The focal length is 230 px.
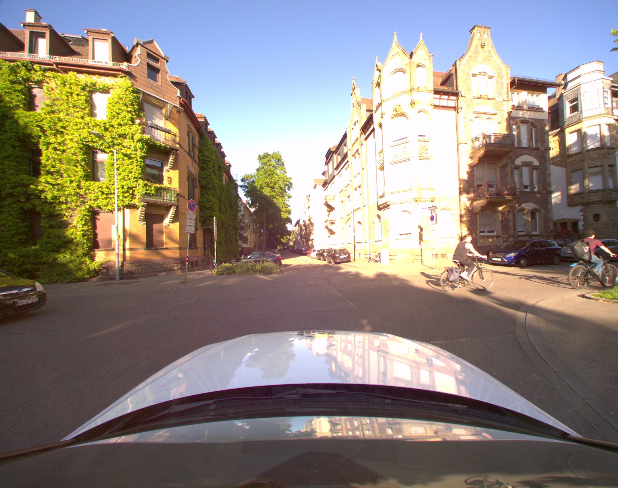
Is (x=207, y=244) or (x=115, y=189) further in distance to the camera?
(x=207, y=244)

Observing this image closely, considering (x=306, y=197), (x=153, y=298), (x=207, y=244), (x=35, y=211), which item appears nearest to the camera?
(x=153, y=298)

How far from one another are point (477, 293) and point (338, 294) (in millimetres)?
3977

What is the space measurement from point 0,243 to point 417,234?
23.3 meters

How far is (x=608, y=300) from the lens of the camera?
5.37 metres

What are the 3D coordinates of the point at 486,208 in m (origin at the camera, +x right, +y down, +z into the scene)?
(13.08, -2.58, 17.48)

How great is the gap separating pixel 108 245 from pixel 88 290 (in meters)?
3.79

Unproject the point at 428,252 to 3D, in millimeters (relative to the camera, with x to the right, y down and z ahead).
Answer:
(8175, 700, 16442)

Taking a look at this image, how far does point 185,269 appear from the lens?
51.3 feet

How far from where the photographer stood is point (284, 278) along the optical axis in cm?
1204

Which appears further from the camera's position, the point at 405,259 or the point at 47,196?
the point at 405,259

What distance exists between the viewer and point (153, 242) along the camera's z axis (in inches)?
553

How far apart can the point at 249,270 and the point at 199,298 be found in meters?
7.94

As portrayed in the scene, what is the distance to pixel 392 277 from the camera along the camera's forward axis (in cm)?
1026

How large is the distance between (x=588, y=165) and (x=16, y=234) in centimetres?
4037

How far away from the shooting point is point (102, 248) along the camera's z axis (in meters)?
12.8

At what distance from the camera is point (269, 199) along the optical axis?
34.6 m

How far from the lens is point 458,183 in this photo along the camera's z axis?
17139 millimetres

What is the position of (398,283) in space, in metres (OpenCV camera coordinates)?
(3.11, 1.48, 8.44)

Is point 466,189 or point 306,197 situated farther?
point 306,197

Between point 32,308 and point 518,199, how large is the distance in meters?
26.4

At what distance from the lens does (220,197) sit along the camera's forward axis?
2523cm

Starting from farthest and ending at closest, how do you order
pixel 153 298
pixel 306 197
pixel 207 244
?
pixel 306 197 → pixel 207 244 → pixel 153 298
